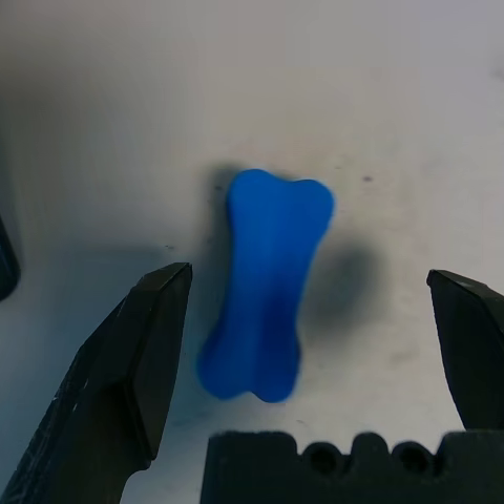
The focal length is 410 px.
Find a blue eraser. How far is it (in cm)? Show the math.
Pixel: (265, 282)
Endpoints: (242, 392), (285, 178)
Apparent size = √((285 - 242)² + (392 - 178)²) = 218 px
Real size ≈ 7.1 cm
Distance from the camera = focal length · real size / apparent size = 410 · 7.1 / 218 = 13.4 cm
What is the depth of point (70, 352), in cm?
13.4
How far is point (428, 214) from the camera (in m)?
0.15
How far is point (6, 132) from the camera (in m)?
0.14
